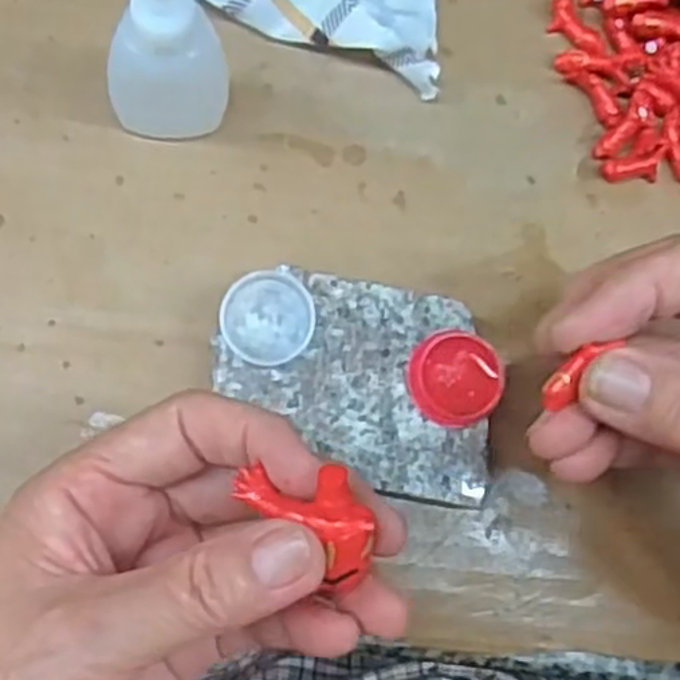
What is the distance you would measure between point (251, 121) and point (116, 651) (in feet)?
0.58

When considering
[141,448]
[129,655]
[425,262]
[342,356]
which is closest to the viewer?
[129,655]

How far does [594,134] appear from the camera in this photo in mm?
307

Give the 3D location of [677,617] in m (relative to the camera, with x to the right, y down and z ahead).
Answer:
(0.107, 0.089, 0.284)

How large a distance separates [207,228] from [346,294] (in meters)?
0.05

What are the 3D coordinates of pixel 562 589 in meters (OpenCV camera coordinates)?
(0.070, 0.079, 0.280)

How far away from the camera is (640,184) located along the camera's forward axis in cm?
30.6

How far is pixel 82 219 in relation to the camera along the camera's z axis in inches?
11.00

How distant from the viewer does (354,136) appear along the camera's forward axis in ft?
0.97

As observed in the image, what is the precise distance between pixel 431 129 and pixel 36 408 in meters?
0.15

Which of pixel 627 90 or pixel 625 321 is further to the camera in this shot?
pixel 627 90

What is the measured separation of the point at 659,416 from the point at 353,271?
0.354 feet

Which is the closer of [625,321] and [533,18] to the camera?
[625,321]

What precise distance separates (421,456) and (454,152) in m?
0.10

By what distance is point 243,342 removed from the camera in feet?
0.85

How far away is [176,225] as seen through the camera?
0.926ft

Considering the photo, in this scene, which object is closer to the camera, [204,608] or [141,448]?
[204,608]

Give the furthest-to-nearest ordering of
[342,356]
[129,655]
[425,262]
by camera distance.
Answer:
[425,262] > [342,356] > [129,655]

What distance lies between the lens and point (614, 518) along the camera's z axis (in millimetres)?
287

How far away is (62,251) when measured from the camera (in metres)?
0.28

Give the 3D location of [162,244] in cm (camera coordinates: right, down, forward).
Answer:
(-5.6, -2.9, 28.0)

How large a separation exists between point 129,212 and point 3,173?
0.04m

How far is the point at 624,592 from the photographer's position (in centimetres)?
28.3
